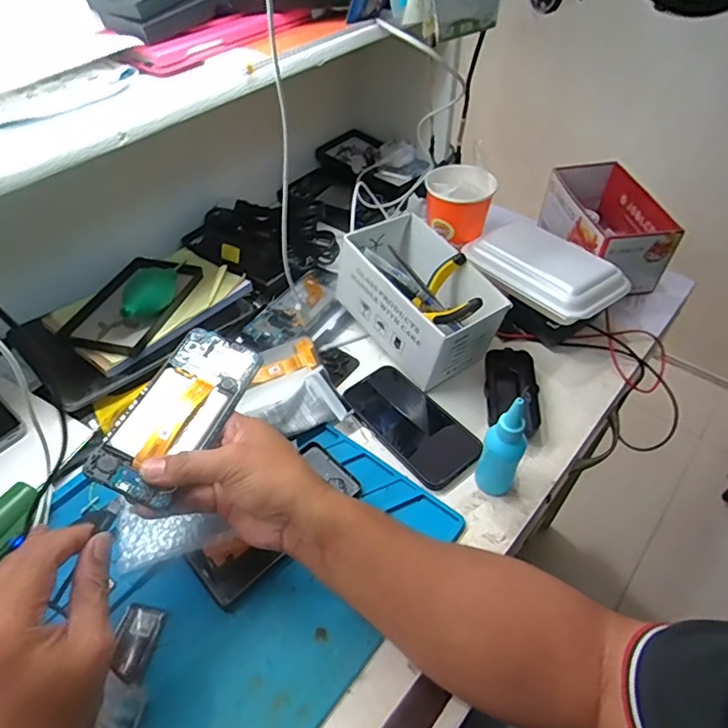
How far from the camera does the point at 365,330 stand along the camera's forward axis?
24.57 inches

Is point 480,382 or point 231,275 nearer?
point 480,382

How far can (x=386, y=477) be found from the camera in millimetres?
502

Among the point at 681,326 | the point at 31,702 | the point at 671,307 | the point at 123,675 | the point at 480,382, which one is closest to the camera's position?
the point at 31,702

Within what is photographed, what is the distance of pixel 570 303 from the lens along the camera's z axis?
0.545m

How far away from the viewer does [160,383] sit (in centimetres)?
41.6

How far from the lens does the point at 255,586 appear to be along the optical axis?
432mm

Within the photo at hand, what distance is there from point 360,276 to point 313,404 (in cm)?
15.7

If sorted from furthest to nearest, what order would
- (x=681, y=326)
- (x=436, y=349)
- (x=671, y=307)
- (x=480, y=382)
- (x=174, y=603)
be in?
(x=681, y=326)
(x=671, y=307)
(x=480, y=382)
(x=436, y=349)
(x=174, y=603)

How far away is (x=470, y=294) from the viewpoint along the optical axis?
577 millimetres

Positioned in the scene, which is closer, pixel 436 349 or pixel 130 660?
pixel 130 660

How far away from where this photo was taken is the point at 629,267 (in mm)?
639

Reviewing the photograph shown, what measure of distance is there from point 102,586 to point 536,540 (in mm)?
1086

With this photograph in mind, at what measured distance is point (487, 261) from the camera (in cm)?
61.2

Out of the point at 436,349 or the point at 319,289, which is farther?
the point at 319,289

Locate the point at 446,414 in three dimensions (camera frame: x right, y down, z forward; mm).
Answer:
(87, 54, 547)

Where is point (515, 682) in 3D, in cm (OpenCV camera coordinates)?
(10.2, 21.4, 34.6)

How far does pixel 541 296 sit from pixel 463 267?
0.294ft

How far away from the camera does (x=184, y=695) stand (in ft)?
1.237

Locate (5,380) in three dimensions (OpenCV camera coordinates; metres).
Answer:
(-0.399, 0.018, 0.550)

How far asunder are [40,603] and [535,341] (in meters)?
0.539

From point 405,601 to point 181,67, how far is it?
1.725ft

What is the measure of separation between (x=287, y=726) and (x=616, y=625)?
9.75 inches
